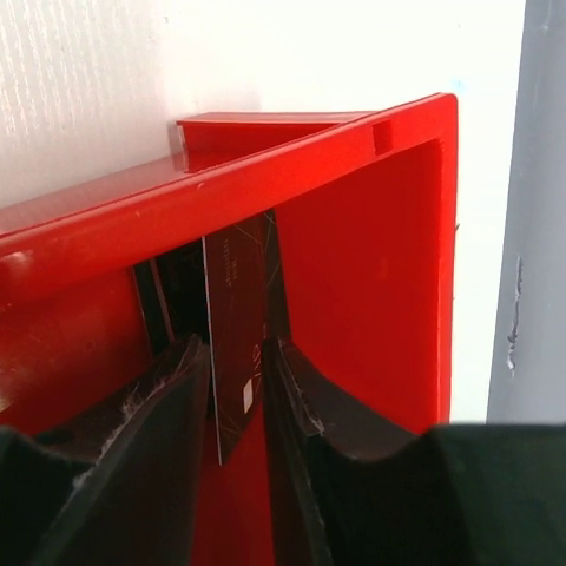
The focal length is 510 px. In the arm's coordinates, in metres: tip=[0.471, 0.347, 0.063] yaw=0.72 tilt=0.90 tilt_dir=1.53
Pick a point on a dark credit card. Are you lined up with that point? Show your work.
Dark credit card: pixel (234, 247)
Where the gripper would land if lowered straight down: (221, 337)
Error right in the picture ≈ 0.009 m
Error up in the picture ≈ 0.025 m
Picture right, in the arm's axes = (cos(yaw), sin(yaw)) = (cos(0.72), sin(0.72)) = (0.752, 0.659)
Picture up, in the arm's axes = (-sin(yaw), cos(yaw)) = (-0.659, 0.752)
Move = error right · picture right + error up · picture up = 0.009 · (0.752, 0.659) + 0.025 · (-0.659, 0.752) = (-0.010, 0.025) m
New position = tip + move = (0.471, 0.347) + (-0.010, 0.025) = (0.461, 0.372) m
Distance to move = √((-0.010)² + 0.025²) = 0.027 m
Lined up (within 0.02 m)? 0.027 ≥ 0.02, so no
